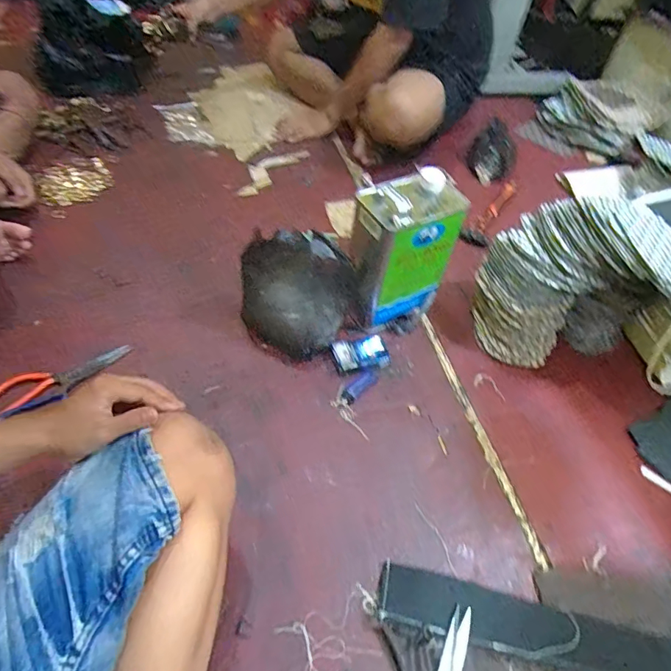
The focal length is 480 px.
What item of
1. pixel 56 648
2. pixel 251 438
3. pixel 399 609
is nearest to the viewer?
pixel 56 648

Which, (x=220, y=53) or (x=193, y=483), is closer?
(x=193, y=483)

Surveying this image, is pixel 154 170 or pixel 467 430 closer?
pixel 467 430

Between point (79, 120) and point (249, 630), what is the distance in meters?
1.462

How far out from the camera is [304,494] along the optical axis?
2.350ft

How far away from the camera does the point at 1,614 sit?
425 mm

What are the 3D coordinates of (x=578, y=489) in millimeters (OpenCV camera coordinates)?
(390, 247, 776)

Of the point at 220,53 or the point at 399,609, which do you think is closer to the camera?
the point at 399,609

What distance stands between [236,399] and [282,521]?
9.18 inches

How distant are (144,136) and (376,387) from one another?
117.6cm

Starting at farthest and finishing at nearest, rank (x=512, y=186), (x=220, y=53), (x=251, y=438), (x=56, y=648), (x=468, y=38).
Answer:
(x=220, y=53) > (x=468, y=38) > (x=512, y=186) > (x=251, y=438) > (x=56, y=648)

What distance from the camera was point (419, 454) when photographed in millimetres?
764

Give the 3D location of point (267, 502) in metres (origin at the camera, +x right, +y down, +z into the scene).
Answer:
(-0.099, 0.242, 0.701)

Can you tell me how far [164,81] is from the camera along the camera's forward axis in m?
1.891

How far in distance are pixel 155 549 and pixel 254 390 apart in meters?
0.412

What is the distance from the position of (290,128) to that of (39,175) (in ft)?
2.206

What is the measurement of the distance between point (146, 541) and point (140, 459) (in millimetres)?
75

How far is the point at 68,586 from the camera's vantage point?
1.415 ft

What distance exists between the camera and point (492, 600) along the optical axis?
2.043ft

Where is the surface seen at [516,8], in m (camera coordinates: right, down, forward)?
(0.563, -1.020, 1.507)

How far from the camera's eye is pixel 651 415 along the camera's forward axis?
845 millimetres

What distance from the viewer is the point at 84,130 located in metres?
1.449

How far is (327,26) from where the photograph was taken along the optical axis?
238.1 centimetres
